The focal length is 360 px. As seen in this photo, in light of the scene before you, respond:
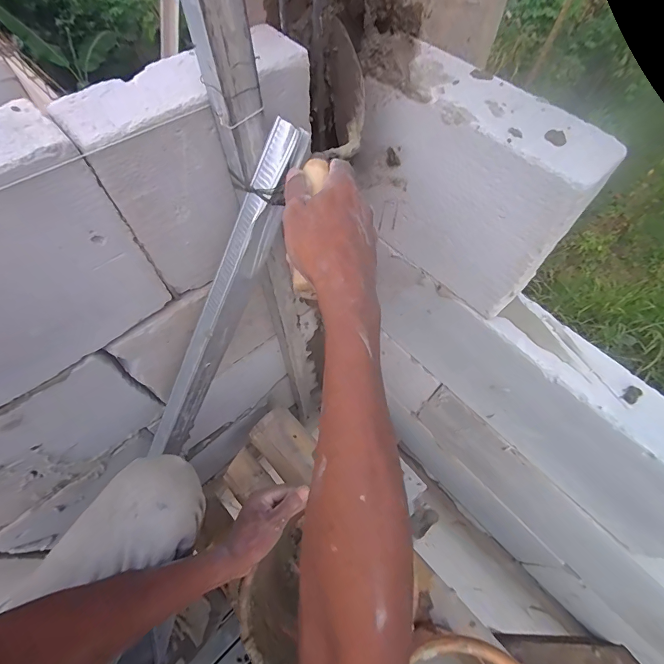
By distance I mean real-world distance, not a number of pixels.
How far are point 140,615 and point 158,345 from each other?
28.2 cm

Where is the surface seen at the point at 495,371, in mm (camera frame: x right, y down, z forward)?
(221, 54, 492)

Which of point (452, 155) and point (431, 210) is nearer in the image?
point (452, 155)

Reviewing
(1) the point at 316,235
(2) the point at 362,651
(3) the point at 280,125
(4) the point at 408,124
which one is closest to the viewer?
(2) the point at 362,651

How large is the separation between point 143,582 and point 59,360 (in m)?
0.249

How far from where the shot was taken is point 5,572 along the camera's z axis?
524 mm

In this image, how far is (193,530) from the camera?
45.1cm

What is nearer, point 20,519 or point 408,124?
point 408,124

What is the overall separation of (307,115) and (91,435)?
0.478 meters

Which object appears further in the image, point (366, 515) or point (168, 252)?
point (168, 252)

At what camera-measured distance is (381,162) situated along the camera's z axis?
41.1 cm

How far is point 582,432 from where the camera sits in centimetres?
43.7

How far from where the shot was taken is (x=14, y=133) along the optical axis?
255mm

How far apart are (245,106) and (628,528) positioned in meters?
0.656

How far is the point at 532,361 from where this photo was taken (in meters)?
0.428

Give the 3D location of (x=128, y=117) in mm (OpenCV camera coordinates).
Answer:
(-158, -167, 282)

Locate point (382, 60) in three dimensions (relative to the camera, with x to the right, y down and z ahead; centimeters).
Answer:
(4.7, -25.3, 33.9)

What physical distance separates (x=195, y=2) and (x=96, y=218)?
173mm

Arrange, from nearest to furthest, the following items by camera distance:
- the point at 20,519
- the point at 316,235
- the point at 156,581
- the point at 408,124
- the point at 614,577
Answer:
the point at 316,235
the point at 408,124
the point at 156,581
the point at 20,519
the point at 614,577

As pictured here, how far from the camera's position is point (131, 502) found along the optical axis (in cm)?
40.9

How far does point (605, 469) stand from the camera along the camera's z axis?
1.476 feet

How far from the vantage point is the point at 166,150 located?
11.94 inches

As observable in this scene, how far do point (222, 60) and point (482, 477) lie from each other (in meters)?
0.778
